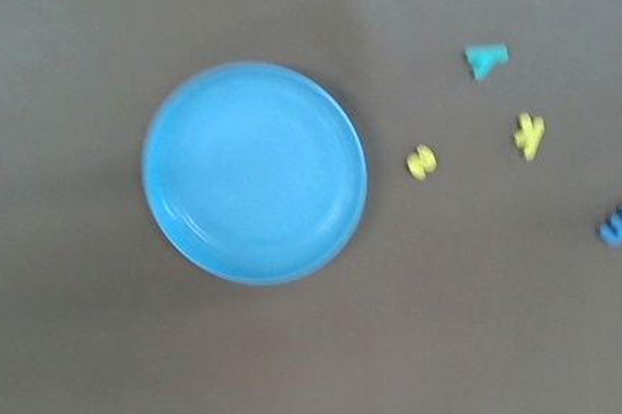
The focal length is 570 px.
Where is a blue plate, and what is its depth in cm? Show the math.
Position in the image: (255, 161)
Edges: (143, 173), (365, 173)
Apparent span = 365 − 143 = 222 px
True span ≈ 19.8 cm
Distance from the camera = focal length × true span ÷ apparent span = 570 × 19.8 ÷ 222 = 50.8 cm
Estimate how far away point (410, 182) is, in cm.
52.7
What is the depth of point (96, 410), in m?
0.61
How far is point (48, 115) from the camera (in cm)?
50.7
